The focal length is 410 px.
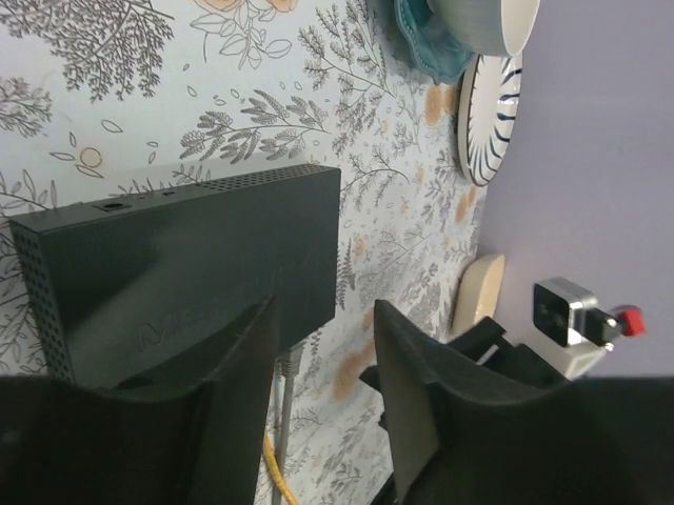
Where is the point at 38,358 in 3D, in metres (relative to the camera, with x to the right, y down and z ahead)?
(-0.107, 0.038, 0.151)

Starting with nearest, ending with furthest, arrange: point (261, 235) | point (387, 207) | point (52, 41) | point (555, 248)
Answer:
point (52, 41), point (261, 235), point (387, 207), point (555, 248)

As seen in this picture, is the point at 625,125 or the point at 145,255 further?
the point at 625,125

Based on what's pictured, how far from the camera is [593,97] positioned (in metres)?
0.543

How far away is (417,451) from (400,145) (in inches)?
12.21

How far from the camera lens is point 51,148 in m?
0.139

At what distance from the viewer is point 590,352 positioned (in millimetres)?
288

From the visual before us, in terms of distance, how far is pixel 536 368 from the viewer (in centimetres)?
28.5

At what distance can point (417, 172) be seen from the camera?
0.393 m

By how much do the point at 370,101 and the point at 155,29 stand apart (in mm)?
170

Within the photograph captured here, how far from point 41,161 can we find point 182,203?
0.155ft

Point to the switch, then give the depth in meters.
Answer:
(180, 254), 0.163 meters

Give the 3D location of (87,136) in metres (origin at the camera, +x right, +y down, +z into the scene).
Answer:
(-0.087, -0.043, 0.148)

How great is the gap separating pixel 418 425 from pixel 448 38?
340 millimetres

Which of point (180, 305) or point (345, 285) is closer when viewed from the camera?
point (180, 305)

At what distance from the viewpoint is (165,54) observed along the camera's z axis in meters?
0.164

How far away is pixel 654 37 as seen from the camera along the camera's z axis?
493 millimetres

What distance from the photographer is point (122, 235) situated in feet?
0.462
